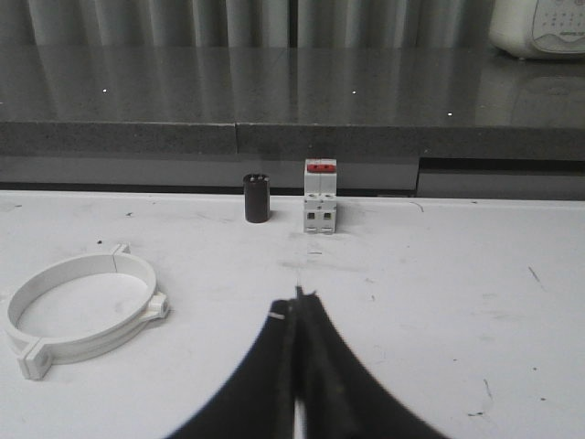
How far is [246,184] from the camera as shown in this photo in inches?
19.97

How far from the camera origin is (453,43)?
3.567 feet

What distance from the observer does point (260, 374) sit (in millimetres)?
78

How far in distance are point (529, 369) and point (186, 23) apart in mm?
1095

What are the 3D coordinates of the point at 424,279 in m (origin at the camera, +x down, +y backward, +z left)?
(0.067, -0.427, -0.128)

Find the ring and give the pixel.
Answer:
(80,296)

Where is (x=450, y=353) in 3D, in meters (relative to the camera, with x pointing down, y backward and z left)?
(0.110, -0.345, -0.122)

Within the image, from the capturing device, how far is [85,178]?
60.8cm

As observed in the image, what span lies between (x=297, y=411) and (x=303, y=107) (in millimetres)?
544

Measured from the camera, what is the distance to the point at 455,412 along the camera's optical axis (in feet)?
0.983

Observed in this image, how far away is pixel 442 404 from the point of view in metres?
0.305

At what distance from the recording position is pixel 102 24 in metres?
1.124

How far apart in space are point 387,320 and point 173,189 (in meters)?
0.354

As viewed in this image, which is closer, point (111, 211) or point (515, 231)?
point (515, 231)

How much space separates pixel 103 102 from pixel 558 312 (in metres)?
0.594

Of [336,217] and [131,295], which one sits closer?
[131,295]

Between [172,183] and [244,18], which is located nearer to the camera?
[172,183]

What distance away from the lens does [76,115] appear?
579mm

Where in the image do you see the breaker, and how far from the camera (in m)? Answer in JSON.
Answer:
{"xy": [320, 196], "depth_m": 0.491}
